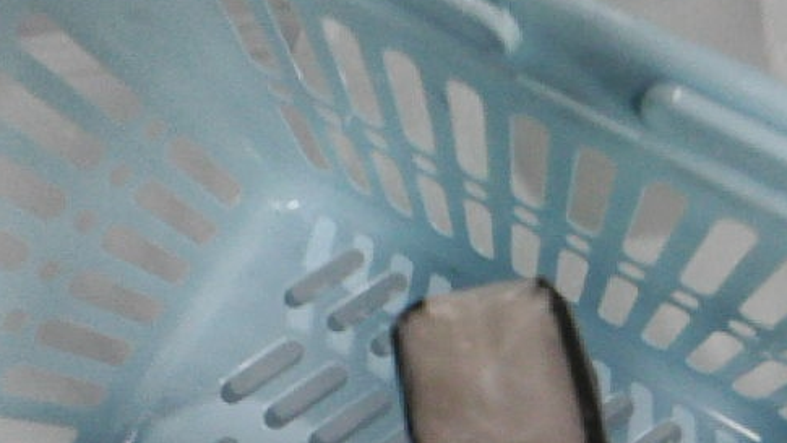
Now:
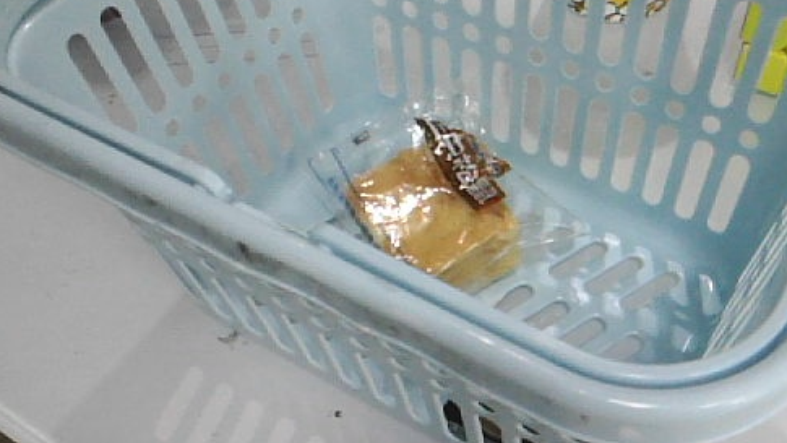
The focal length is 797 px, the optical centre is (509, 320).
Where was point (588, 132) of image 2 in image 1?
[609, 293]
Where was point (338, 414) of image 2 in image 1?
out of view
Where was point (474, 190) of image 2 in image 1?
hidden
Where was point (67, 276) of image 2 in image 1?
out of view
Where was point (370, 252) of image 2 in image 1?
out of view
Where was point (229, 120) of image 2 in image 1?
[80, 304]
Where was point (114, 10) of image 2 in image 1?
out of view
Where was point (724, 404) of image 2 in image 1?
out of view
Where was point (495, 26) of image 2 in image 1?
[461, 168]
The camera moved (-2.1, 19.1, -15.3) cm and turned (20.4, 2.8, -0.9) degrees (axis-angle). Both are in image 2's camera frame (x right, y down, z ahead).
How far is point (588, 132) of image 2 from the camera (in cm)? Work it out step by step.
Match in image 1: (609, 293)
Lens distortion: small
Without the rotation = (609, 293) rotated by (-20.4, -2.8, 0.9) degrees = (572, 587)
Shift in y = 587 - 132 = 455 px
Pixels from centre = 587 - 320 = 267 px
Depth = (focal length * move down - pixels from centre * move ahead) / shift = (797 * 19.1 - 267 * (-15.3)) / 455 = (15222.7 - (-4085.1)) / 455 = 19307.8 / 455 = 42.4 cm
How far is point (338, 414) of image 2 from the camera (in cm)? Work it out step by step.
Match in image 1: out of view, so can't triangulate
Depth by eye ≈ 40.3 cm
